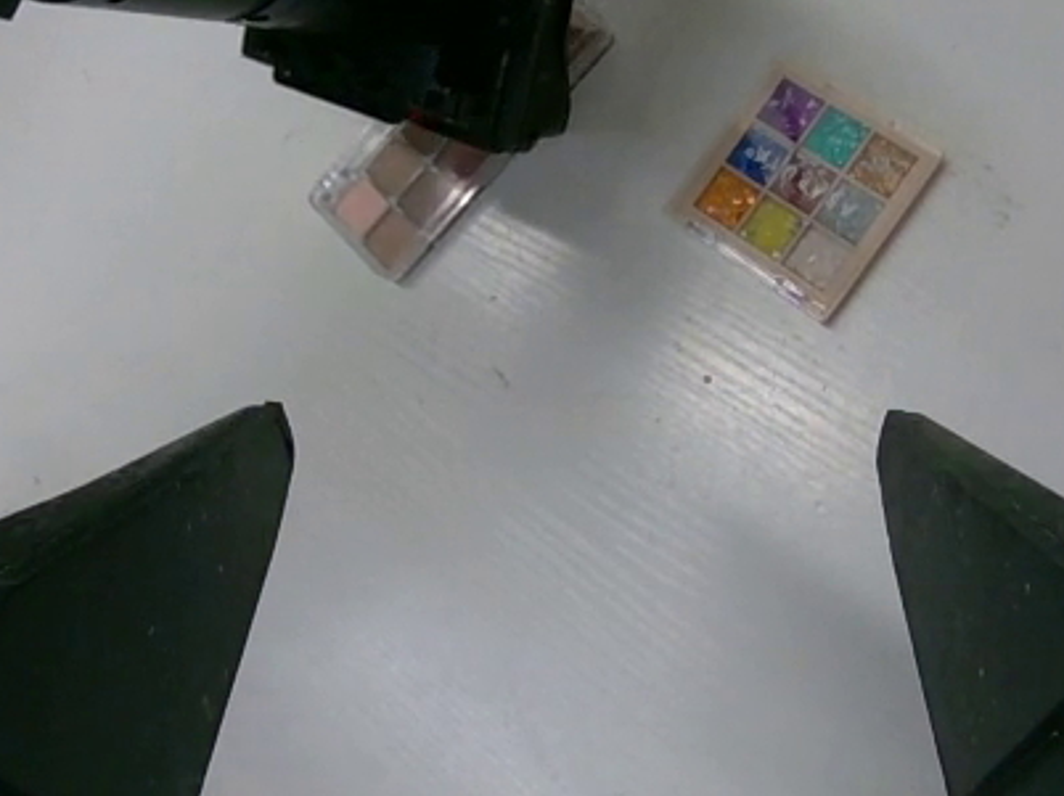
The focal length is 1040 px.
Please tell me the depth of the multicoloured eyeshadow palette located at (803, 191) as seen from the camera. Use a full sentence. The multicoloured eyeshadow palette located at (803, 191) appears at a camera distance of 35.8 cm.
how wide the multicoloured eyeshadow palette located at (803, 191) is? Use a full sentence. A gripper closing on the multicoloured eyeshadow palette located at (803, 191) needs an opening of about 6.5 cm.
